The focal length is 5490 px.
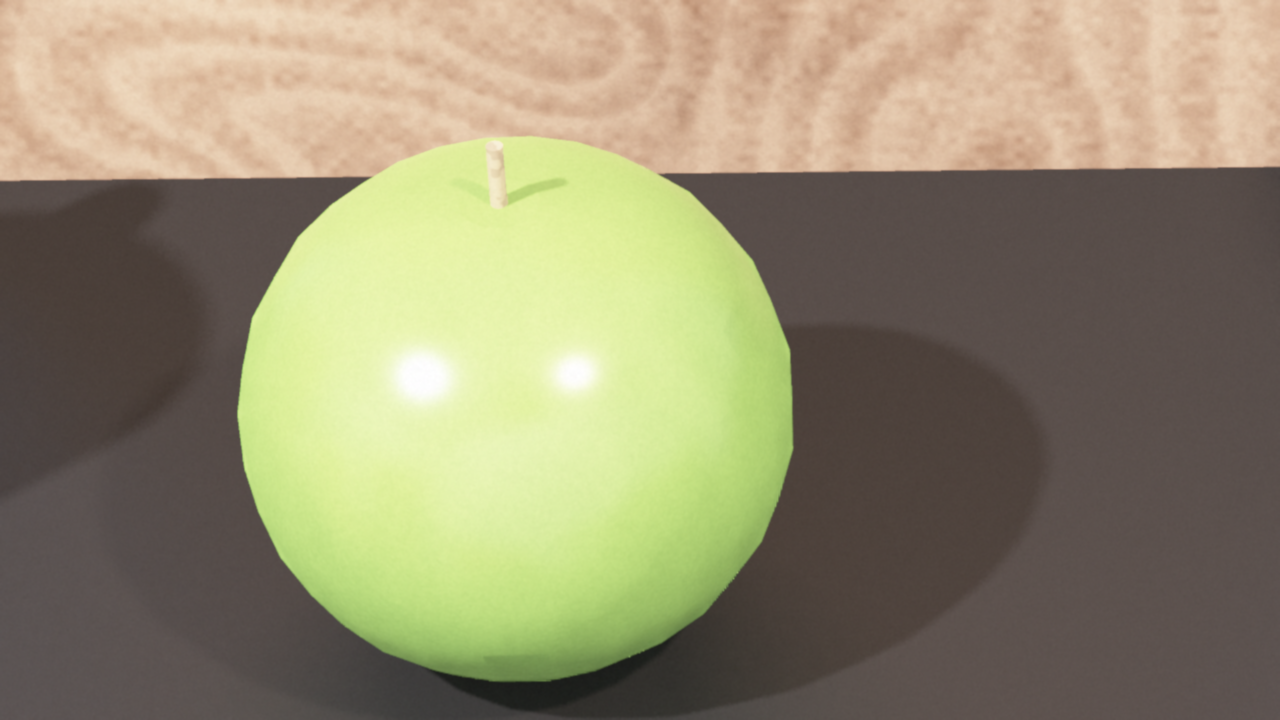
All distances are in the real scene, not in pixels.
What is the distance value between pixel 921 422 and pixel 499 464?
4.41 inches

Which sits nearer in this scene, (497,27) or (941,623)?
(941,623)

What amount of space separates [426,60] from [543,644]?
0.151 m

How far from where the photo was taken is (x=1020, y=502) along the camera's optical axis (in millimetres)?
843

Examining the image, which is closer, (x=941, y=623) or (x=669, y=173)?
(x=941, y=623)

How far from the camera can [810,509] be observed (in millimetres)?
845

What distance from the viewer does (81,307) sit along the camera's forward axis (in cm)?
89.5

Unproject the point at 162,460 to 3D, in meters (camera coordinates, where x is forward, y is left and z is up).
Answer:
(0.863, 0.075, -0.016)

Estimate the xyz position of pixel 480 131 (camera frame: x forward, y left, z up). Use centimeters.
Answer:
(91.3, 2.7, 3.8)

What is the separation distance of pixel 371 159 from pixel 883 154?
8.6 centimetres

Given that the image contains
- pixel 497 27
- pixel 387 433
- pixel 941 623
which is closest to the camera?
pixel 387 433

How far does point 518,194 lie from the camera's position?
786mm

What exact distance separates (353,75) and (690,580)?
0.153m

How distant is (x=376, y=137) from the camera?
3.000 ft

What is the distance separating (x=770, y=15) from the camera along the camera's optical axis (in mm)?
895

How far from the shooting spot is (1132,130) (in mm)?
905

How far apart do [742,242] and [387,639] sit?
0.133 m

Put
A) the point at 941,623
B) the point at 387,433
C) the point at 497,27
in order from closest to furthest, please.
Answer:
the point at 387,433 → the point at 941,623 → the point at 497,27

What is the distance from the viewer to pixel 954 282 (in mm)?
888

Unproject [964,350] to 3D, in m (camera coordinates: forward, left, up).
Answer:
(0.874, -0.052, 0.002)

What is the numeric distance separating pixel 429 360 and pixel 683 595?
0.173 ft

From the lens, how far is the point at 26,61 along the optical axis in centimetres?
90.9
